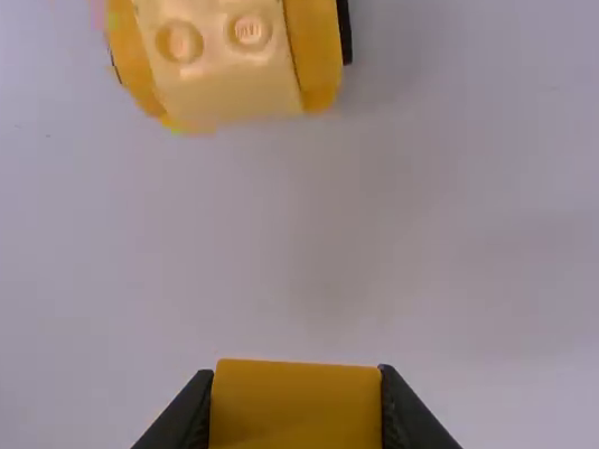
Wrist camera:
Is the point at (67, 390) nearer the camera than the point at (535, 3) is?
no
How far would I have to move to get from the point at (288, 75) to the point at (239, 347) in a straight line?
0.121 meters
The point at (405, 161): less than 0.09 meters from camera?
no
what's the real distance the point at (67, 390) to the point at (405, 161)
0.183 meters
